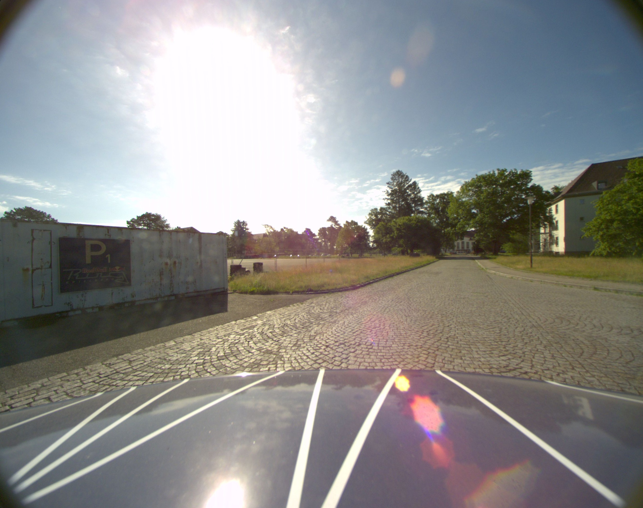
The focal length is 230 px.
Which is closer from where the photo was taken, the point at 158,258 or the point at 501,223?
the point at 158,258

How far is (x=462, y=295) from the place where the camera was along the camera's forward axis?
824cm

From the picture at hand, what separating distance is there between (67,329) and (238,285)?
20.0 feet

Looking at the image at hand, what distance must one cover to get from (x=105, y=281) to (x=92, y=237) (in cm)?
132

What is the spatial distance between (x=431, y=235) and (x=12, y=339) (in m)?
60.9

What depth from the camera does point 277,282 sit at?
40.1ft

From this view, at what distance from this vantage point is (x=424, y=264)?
28.7 m

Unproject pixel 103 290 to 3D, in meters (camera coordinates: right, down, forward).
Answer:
(-6.51, 1.00, 6.70)

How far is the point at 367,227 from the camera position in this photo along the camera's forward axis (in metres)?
66.7

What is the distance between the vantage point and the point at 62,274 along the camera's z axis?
6.05 metres

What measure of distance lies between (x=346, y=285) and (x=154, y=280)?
24.9ft

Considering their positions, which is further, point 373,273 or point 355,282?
point 373,273

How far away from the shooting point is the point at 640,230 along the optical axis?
703 inches

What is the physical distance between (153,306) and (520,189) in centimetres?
5821

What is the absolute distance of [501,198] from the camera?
151 ft

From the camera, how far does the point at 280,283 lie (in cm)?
1050

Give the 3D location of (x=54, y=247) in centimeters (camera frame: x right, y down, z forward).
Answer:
(-705, -24, 595)

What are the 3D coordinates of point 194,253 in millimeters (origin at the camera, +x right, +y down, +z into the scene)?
(-5078, -102, 8950)

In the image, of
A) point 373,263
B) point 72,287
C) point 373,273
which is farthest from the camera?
point 373,263

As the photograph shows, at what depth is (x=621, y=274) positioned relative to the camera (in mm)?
10195

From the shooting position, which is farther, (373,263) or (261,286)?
(373,263)

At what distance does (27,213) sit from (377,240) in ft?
319

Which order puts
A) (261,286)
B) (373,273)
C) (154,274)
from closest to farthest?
(154,274), (261,286), (373,273)
